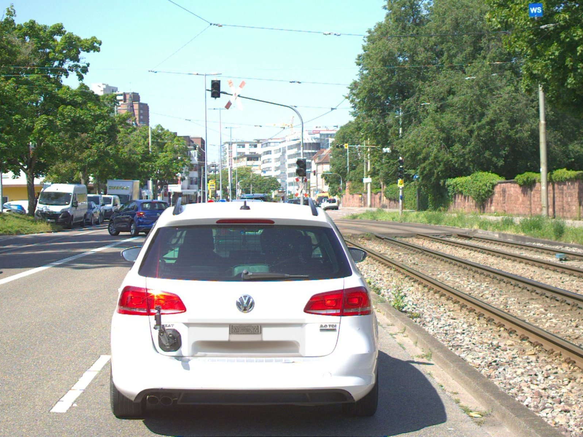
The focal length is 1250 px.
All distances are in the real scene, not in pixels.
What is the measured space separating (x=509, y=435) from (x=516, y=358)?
3.55 meters

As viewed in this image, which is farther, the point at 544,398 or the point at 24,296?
the point at 24,296

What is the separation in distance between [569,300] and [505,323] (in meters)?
3.59

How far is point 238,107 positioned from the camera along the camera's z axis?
2072 inches

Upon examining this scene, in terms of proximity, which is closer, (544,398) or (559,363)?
(544,398)

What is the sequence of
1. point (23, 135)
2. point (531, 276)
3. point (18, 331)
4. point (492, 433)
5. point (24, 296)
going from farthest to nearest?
point (23, 135) → point (531, 276) → point (24, 296) → point (18, 331) → point (492, 433)

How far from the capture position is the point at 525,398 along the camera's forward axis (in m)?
9.01

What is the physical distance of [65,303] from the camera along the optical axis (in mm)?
17257

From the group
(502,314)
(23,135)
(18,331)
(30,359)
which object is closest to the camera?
(30,359)

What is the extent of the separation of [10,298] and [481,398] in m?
10.1

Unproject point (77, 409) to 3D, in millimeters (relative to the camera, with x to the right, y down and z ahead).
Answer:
(-1494, 1324, 8687)

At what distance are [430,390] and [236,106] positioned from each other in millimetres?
43139

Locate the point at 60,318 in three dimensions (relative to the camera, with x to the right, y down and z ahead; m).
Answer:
(-2.79, 1.20, 15.04)

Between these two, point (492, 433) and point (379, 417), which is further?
point (492, 433)

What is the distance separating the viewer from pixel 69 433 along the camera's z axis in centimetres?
788

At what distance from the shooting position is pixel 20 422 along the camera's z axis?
8.22 m

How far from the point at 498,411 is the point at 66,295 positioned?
1094cm

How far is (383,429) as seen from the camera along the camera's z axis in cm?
788

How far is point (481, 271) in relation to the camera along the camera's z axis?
81.2 feet

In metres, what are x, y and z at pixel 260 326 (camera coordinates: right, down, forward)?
(-0.18, 0.64, 7.45)

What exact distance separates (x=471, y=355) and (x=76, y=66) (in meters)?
65.2

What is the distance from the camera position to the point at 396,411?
28.6 ft

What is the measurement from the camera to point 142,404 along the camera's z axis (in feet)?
23.1
